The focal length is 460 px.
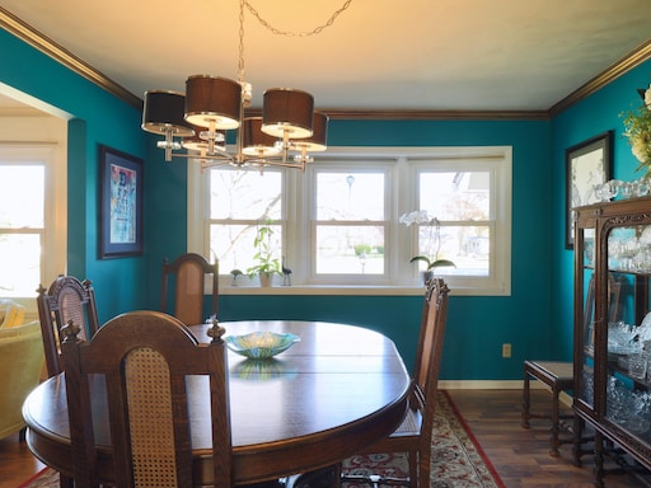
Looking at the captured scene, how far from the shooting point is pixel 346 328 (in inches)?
108

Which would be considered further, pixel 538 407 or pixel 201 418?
pixel 538 407

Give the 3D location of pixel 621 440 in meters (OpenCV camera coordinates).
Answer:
(1.44, 0.95, 2.14)

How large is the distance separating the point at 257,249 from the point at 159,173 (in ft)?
3.49

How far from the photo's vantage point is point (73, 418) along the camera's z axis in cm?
117

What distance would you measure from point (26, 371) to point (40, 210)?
6.58 ft

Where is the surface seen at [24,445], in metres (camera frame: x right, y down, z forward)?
(-1.85, 1.25, 2.96)

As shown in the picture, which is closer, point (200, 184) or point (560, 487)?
point (560, 487)

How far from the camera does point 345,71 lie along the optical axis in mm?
3063

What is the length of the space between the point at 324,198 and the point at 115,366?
3177 mm

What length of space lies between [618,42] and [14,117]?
15.7ft

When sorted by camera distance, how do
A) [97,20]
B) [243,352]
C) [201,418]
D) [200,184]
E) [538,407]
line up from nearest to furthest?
[201,418] < [243,352] < [97,20] < [538,407] < [200,184]

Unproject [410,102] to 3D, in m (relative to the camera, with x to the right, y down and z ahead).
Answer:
(0.68, -1.14, 3.66)

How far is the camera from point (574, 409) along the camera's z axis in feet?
8.63

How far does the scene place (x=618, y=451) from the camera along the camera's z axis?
250cm

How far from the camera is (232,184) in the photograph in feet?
13.8

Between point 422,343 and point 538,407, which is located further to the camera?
point 538,407

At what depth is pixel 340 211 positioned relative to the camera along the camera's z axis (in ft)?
13.7

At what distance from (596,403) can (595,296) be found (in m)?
0.57

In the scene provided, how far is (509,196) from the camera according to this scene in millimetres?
3876

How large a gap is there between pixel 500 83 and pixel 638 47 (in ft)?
2.82

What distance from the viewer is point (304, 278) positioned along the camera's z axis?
418 cm

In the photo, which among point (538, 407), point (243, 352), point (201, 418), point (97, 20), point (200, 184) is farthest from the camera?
point (200, 184)
